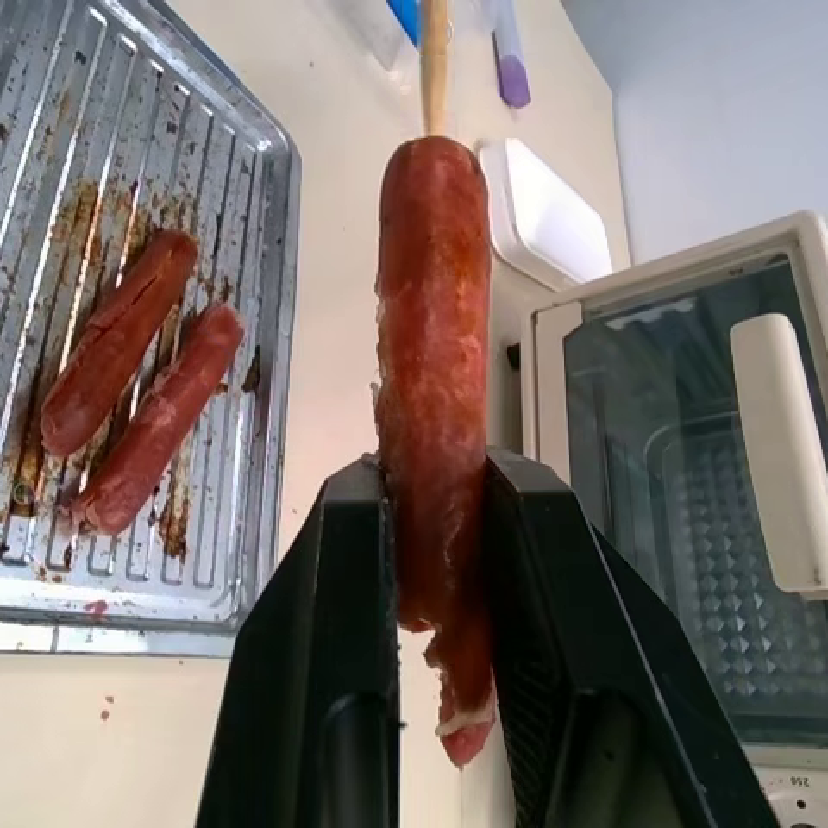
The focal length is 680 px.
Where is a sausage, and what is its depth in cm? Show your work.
Location: (430, 309)
Edges: (429, 137), (435, 666)
Size in pixels = √((435 - 429)² + (666 - 137)²) = 529 px
Real size ≈ 7.4 cm
Distance = focal length · real size / size in pixels = 680 · 7.4 / 529 = 9.5 cm
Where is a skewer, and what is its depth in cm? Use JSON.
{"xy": [433, 62], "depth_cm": 12.1}
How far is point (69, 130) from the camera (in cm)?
22.3
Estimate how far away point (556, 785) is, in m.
0.06
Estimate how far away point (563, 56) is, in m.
0.75
